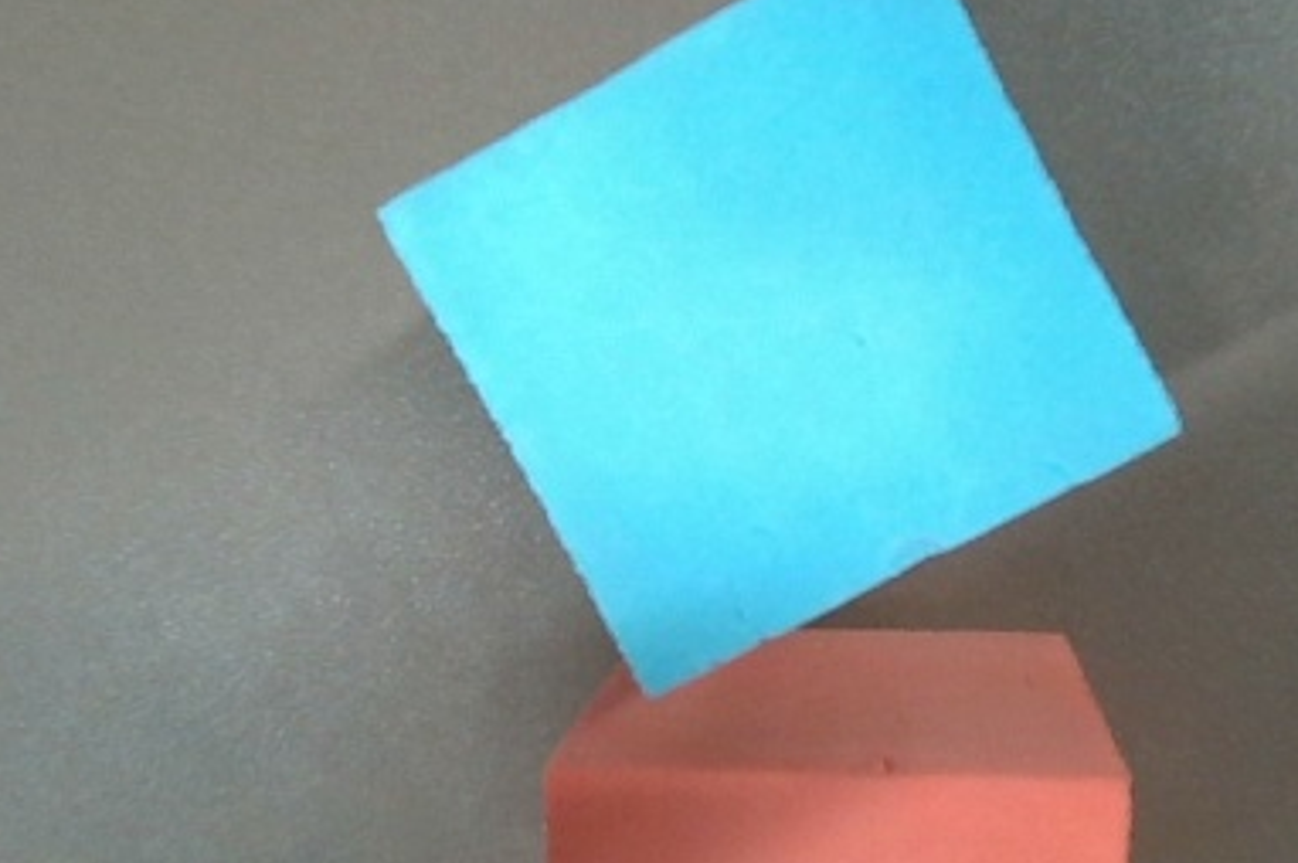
Set the gripper width for the light blue block @ (779, 317): how wide is it in cm? Round it.

6

Report the depth value at the orange block @ (840, 854). I need it in cm. Round it.

14

Estimate how far from the lens the light blue block @ (779, 317) is. I need it in cm. Round it.

13

